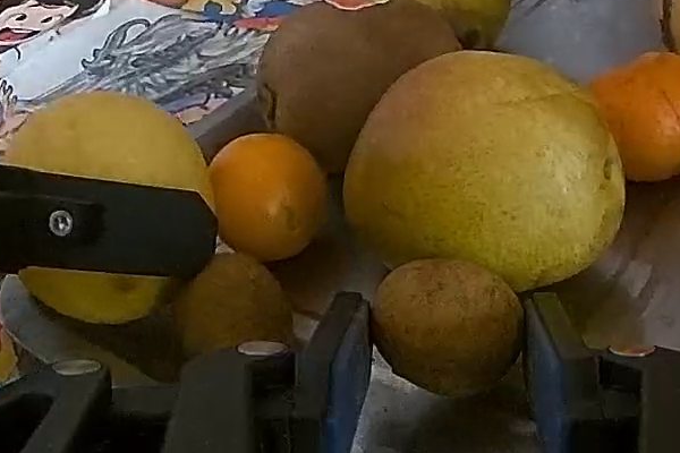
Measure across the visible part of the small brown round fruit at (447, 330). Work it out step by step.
Actual size ≈ 2.2 cm
Edges: (447, 259), (447, 395)
Size in pixels = 395 − 259 = 136 px
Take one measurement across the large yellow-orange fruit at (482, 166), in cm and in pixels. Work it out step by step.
Actual size ≈ 5.7 cm
Edges: (357, 140), (623, 196)
Size in pixels = √((623 − 357)² + (196 − 140)²) = 272 px
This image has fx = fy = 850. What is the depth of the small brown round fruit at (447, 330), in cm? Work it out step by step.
Depth = focal length × actual size / size in pixels = 850 × 2.2 / 136 = 13.8 cm
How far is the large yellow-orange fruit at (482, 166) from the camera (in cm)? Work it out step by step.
Depth = focal length × actual size / size in pixels = 850 × 5.7 / 272 = 17.8 cm
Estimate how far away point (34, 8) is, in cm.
47.4
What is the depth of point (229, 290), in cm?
17.9
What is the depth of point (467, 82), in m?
0.172
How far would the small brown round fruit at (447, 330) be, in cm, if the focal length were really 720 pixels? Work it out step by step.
Depth = focal length × actual size / size in pixels = 720 × 2.2 / 136 = 11.6 cm
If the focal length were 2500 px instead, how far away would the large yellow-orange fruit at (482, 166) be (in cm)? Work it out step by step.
Depth = focal length × actual size / size in pixels = 2500 × 5.7 / 272 = 52.4 cm
